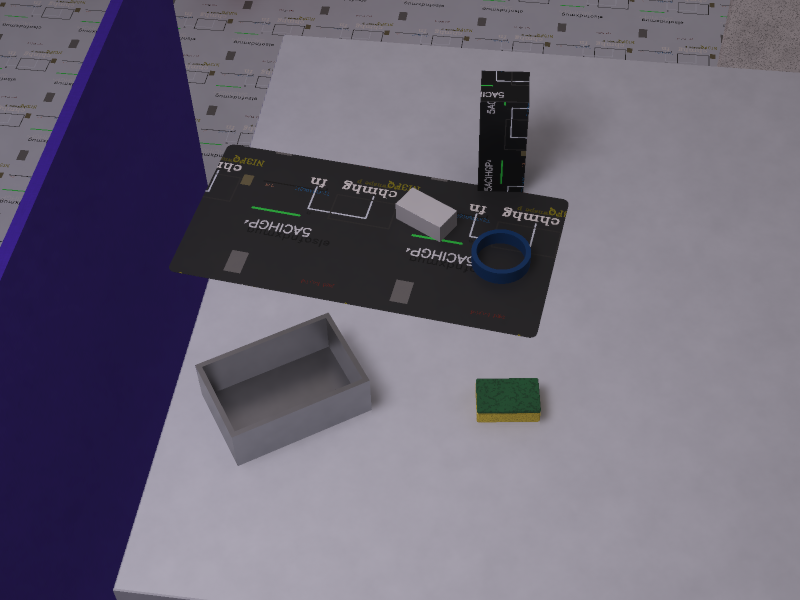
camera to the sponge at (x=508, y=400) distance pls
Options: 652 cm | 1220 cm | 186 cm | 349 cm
186 cm
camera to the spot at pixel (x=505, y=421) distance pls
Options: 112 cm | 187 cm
187 cm
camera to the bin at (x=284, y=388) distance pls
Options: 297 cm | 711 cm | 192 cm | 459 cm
192 cm
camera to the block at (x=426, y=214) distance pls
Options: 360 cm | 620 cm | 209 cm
209 cm
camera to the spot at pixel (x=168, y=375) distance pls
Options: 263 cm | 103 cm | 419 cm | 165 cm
263 cm
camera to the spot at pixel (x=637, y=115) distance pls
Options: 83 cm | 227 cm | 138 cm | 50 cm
227 cm
